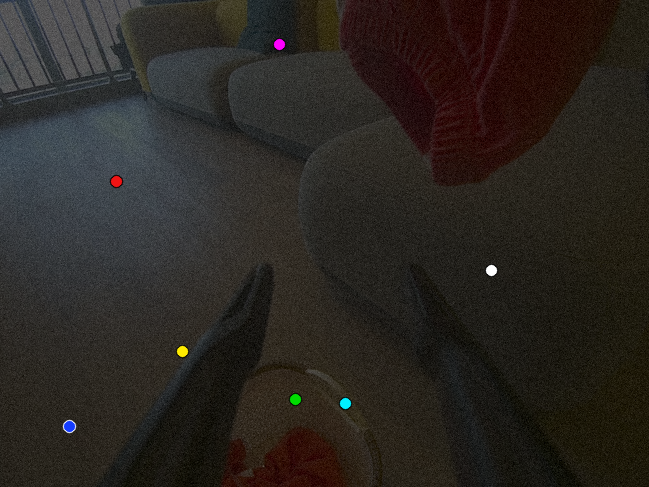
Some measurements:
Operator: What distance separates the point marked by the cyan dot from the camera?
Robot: approx. 407 millimetres
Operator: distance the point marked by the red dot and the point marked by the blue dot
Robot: approx. 1104 millimetres
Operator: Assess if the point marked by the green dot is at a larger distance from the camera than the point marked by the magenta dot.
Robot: no
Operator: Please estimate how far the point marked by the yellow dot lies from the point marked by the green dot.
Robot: approx. 309 millimetres
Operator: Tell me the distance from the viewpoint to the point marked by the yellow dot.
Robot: approx. 693 millimetres
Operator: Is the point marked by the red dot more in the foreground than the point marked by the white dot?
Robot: no
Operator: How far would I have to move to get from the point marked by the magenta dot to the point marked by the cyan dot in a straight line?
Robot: approx. 1889 millimetres
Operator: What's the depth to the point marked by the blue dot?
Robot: approx. 588 millimetres
